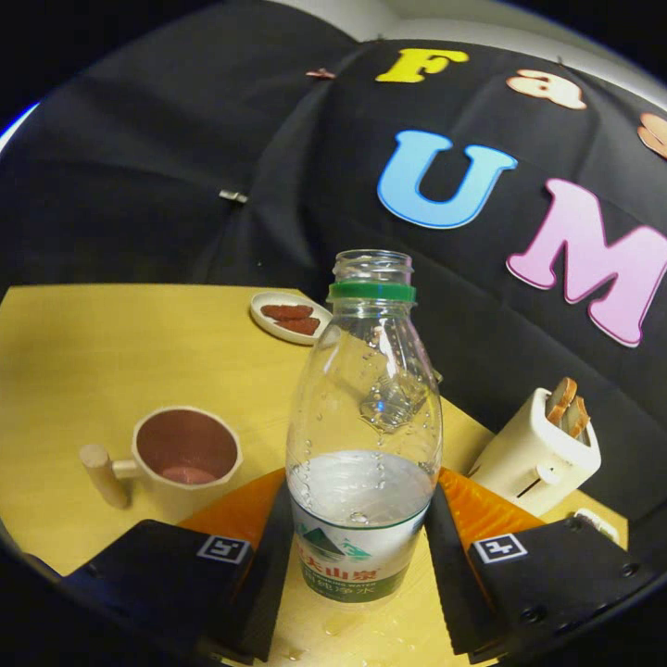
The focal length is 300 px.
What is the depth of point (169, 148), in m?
0.600
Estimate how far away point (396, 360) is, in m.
0.101
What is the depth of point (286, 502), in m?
0.104
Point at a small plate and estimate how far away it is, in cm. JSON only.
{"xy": [270, 297], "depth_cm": 69.5}
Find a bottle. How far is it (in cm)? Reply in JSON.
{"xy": [366, 415], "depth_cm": 9.6}
